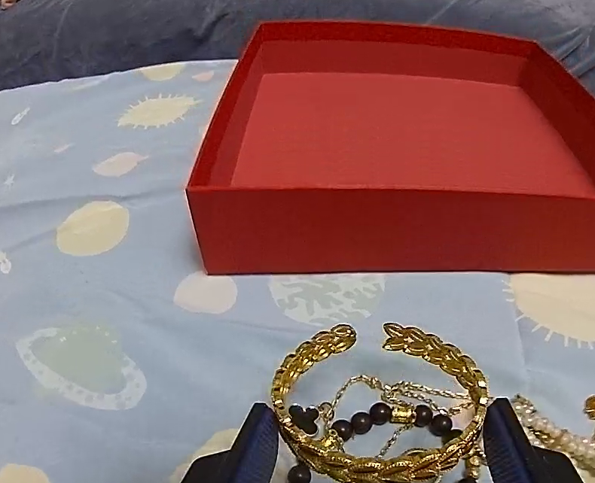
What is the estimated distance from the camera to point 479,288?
20.4 cm

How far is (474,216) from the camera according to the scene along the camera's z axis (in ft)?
0.61

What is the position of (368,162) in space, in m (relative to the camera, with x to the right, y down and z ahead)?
(0.043, -0.049, 0.283)

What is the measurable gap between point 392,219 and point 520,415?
9.5cm

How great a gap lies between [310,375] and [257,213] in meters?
0.07

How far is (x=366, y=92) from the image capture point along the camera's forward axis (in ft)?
1.16

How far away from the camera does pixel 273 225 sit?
7.71 inches

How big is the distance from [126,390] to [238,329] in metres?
0.05

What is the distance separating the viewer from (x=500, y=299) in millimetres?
200

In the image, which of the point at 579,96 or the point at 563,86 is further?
the point at 563,86

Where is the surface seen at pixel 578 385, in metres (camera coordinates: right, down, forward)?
(0.117, 0.059, 0.163)

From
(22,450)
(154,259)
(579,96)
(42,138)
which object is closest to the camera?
(22,450)

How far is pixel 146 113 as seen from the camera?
34.4 centimetres

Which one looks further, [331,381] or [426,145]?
[426,145]

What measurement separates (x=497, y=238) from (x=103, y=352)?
18.1 cm

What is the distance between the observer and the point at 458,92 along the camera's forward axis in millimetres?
360

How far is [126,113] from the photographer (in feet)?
1.14

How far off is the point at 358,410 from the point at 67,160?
0.26m

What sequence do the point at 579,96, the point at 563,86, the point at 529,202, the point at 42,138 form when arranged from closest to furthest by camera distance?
the point at 529,202 → the point at 579,96 → the point at 563,86 → the point at 42,138

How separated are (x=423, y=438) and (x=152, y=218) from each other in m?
0.18

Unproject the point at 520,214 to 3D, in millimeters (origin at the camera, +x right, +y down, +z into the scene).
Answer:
(95, -14, 185)

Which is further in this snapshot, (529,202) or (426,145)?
(426,145)

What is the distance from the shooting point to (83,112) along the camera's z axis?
0.36m
